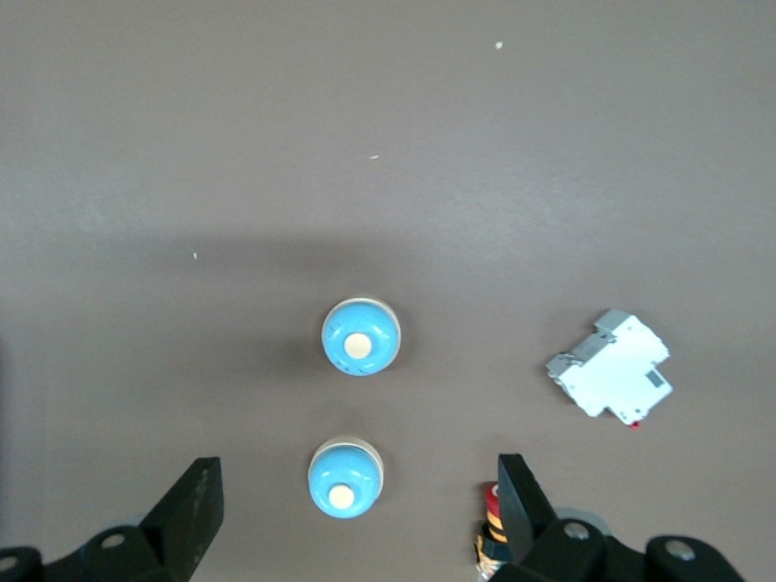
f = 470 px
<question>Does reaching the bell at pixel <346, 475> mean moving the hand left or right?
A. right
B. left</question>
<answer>B</answer>
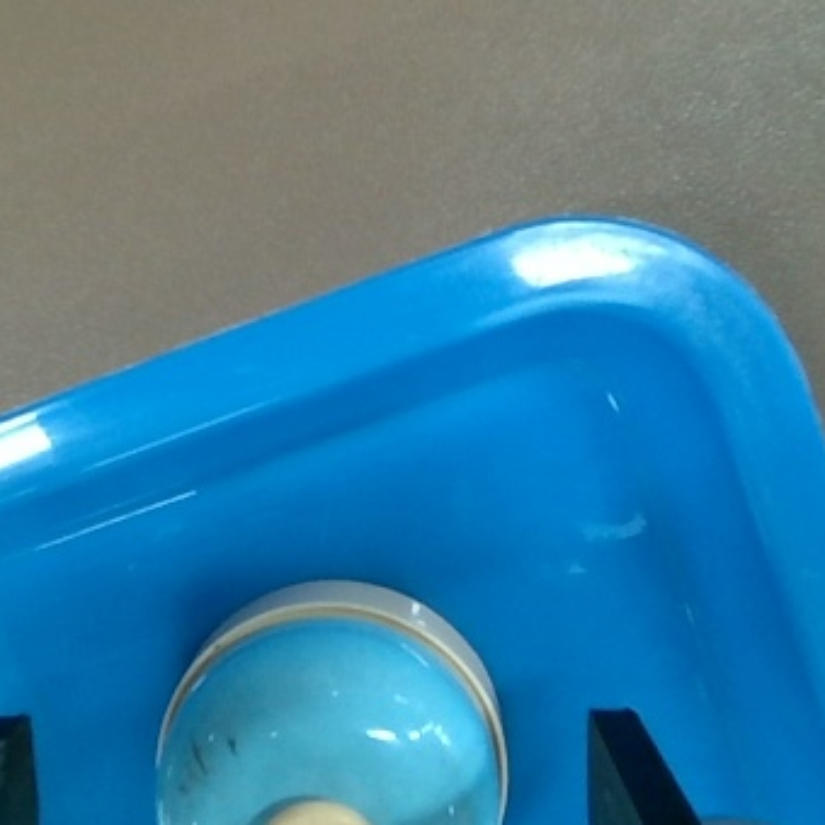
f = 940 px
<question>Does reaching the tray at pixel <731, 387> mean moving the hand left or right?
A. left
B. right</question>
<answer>B</answer>
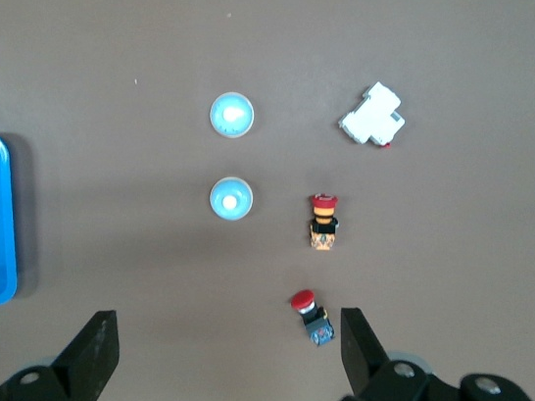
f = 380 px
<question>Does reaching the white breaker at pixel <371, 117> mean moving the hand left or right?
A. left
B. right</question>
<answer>B</answer>
